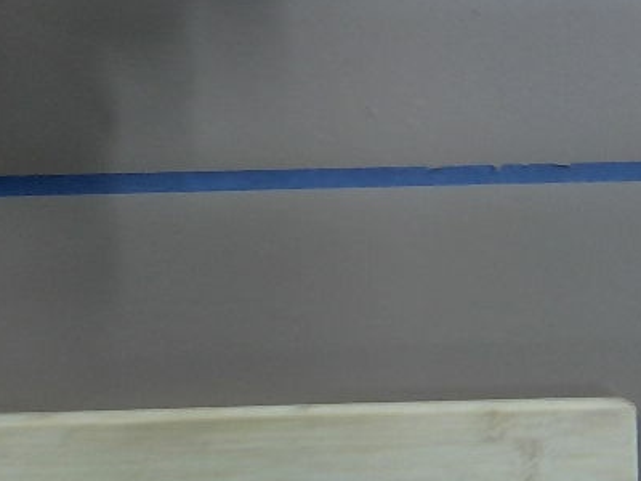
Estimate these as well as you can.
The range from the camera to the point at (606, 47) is 36.2 centimetres.
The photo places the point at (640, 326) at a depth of 35.9 centimetres.
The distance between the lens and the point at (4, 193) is 36.3 centimetres.
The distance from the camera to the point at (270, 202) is 36.2 centimetres.
